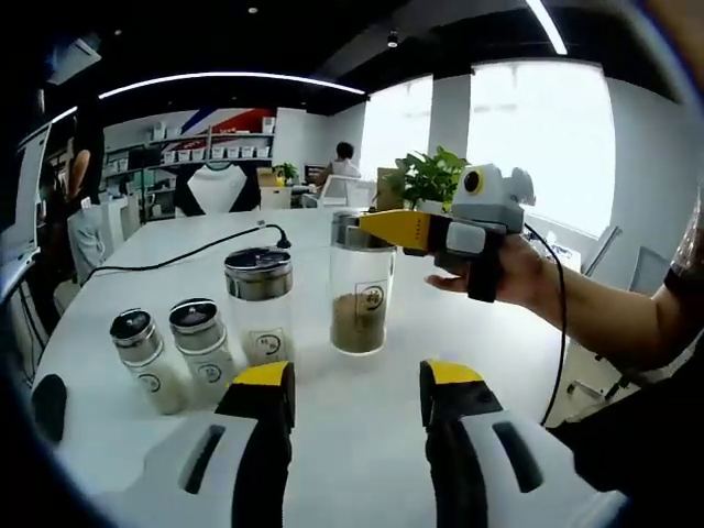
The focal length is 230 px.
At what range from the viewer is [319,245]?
59.4cm

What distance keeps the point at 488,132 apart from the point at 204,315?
2873mm

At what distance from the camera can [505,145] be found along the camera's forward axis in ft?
6.19

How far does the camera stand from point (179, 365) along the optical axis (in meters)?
0.17

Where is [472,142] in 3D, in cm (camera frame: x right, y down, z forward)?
(133.0, -140.9, 222.4)

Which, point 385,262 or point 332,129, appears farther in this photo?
point 332,129

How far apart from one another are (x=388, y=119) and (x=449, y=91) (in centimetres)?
132.1

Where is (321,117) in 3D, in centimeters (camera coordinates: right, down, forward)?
(-89.0, -344.3, 467.1)

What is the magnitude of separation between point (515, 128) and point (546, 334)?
2509 millimetres

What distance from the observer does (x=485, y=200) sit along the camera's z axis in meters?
0.19

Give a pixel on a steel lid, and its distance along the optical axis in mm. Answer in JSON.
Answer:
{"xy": [260, 282], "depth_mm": 148}

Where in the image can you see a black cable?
(187, 254)

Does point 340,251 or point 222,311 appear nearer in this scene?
point 340,251

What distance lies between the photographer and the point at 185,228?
66.5cm

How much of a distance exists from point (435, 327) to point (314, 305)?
177 mm

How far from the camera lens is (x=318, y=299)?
0.35m

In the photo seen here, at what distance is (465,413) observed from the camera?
6.3 cm

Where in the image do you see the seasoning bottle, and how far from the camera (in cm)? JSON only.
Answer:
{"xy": [360, 299], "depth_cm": 18.4}

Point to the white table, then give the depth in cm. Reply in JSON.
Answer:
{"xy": [330, 418], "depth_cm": 16.2}

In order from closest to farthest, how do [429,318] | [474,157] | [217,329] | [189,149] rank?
[217,329], [429,318], [474,157], [189,149]

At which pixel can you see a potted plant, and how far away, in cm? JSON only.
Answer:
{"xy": [428, 176], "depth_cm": 86.5}

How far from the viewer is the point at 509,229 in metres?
0.19
